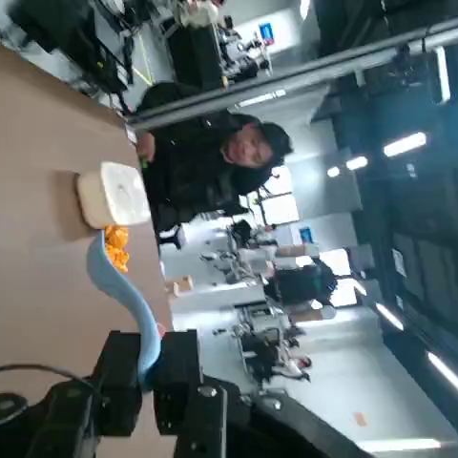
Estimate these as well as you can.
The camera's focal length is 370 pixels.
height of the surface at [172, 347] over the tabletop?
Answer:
Its height is 276 mm.
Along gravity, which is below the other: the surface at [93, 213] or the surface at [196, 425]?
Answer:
The surface at [93, 213] is lower.
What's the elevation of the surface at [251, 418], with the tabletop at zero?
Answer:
Its height is 303 mm.
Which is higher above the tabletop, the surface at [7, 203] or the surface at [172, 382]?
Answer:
It's the surface at [172, 382].
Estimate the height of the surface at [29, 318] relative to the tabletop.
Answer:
It's 0 mm up.
